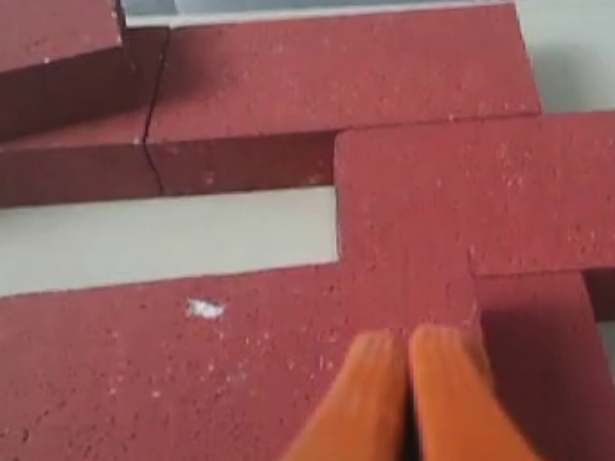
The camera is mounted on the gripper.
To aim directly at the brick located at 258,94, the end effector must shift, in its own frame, down.
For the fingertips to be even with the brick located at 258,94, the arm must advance 43.2 centimeters.
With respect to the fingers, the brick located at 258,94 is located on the left.
